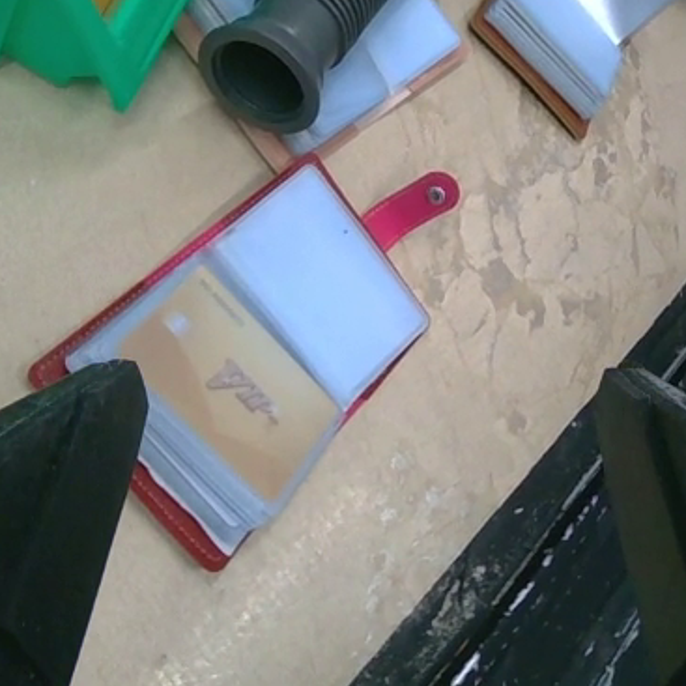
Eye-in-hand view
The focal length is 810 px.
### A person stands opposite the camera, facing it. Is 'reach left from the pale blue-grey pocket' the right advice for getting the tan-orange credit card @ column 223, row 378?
No

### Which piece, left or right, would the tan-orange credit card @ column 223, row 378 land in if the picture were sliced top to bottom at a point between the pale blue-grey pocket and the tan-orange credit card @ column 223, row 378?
Left

